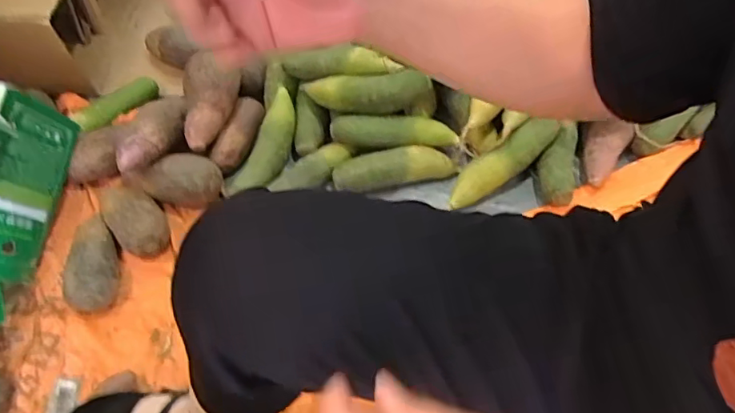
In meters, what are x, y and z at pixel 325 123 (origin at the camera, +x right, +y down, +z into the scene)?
(-0.072, -0.141, 0.895)

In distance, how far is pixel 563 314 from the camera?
1.178ft

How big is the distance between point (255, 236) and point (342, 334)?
0.095m

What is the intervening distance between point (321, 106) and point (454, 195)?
266mm

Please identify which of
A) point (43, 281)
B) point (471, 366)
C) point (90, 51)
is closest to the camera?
point (471, 366)

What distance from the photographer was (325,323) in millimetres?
387

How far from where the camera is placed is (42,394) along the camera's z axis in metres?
0.695

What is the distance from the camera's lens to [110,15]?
1129 millimetres

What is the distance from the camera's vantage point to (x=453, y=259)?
38.0 cm

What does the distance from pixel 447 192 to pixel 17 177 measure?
63.3 cm

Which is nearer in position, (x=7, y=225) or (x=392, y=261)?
(x=392, y=261)

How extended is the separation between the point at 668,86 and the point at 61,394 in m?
0.761

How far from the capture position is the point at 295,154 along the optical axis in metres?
0.883

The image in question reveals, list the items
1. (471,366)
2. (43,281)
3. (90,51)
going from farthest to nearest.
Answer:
(90,51)
(43,281)
(471,366)

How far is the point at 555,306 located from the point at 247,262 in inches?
8.62

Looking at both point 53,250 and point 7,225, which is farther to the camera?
point 53,250

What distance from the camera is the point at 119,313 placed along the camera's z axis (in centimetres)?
75.7

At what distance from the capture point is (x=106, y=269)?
0.747 meters

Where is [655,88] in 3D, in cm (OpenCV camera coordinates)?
(17.8, -7.3, 32.6)

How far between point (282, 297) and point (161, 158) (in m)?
0.517

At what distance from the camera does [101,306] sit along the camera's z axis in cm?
73.6

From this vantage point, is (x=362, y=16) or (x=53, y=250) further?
(x=53, y=250)

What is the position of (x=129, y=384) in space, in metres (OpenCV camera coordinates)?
(-0.311, 0.232, 0.686)
